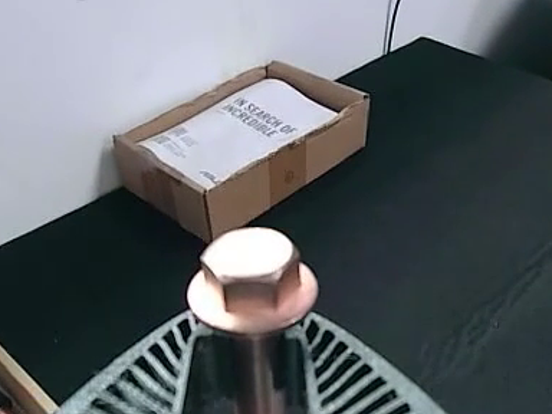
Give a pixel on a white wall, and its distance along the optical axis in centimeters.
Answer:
(74, 16), 43.9 centimeters

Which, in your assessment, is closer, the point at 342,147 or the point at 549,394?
the point at 549,394

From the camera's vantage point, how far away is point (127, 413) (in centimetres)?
9.3

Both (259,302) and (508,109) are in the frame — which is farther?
(508,109)

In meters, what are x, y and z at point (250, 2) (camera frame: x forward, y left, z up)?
(0.542, 0.021, 0.169)

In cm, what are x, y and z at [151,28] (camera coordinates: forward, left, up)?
(48.5, 9.1, 13.1)

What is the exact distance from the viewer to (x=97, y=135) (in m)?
0.492

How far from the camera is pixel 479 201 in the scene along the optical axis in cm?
52.4

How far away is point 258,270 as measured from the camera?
113mm

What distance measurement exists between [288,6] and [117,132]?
7.63 inches

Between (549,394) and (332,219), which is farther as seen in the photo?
(332,219)

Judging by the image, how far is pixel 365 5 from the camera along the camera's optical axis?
657 millimetres

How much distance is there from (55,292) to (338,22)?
37.1cm

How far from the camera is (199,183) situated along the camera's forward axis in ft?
1.459

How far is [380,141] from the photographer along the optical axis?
589 millimetres

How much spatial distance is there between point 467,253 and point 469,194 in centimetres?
7.4

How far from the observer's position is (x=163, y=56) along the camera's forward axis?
1.652 feet

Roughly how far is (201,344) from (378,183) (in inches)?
17.31

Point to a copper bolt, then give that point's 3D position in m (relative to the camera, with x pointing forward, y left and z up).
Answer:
[255,295], at (0.113, 0.004, -0.015)
